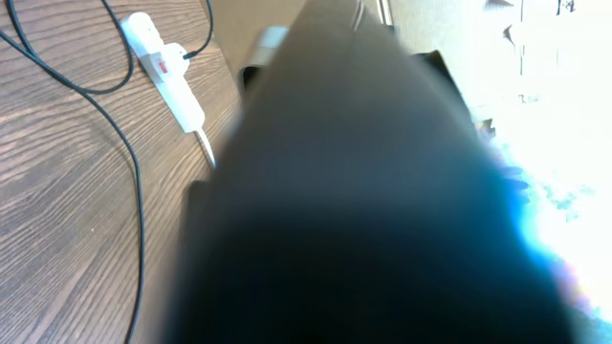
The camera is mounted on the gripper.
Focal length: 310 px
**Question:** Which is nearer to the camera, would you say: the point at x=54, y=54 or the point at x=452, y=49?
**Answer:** point at x=54, y=54

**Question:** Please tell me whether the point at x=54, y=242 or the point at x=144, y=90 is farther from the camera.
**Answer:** point at x=144, y=90

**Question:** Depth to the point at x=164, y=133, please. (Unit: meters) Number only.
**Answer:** 0.522

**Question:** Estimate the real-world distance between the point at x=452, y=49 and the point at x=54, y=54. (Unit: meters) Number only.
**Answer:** 0.817

